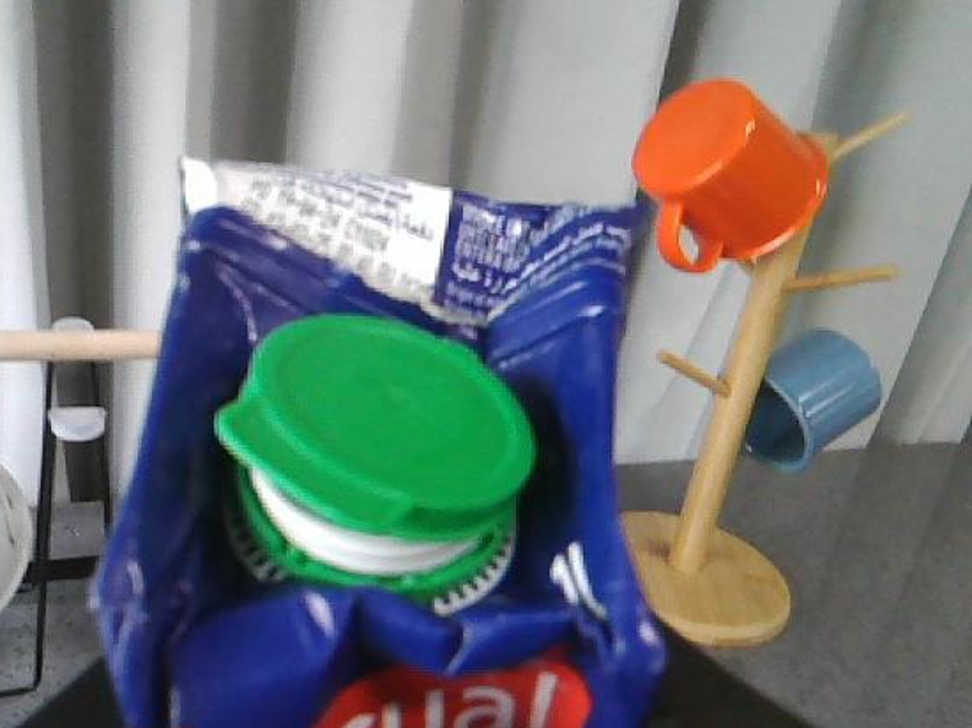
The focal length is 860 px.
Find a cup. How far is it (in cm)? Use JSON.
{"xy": [734, 177], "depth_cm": 39.4}
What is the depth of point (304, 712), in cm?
7.4
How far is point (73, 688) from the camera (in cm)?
8.1
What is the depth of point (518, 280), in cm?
9.9
